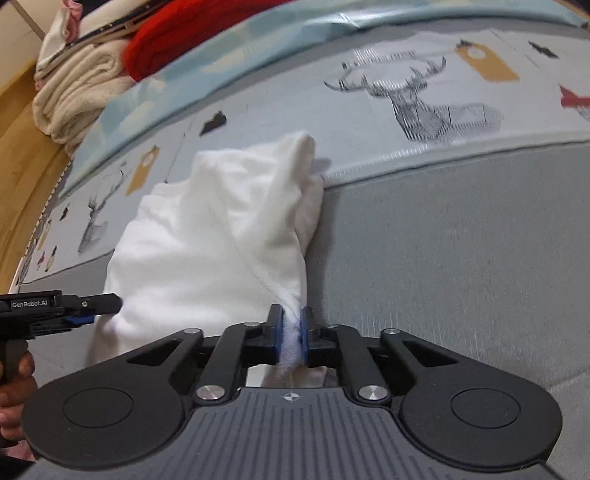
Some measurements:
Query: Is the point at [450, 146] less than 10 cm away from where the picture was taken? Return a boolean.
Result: false
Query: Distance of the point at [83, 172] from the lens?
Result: approx. 69.3 cm
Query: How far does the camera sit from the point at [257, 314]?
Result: approx. 16.0 cm
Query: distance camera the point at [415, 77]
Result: approx. 28.9 cm
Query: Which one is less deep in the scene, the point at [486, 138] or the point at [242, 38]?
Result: the point at [486, 138]
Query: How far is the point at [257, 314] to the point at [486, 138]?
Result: approx. 26.2 cm
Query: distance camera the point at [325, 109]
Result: approx. 32.2 cm
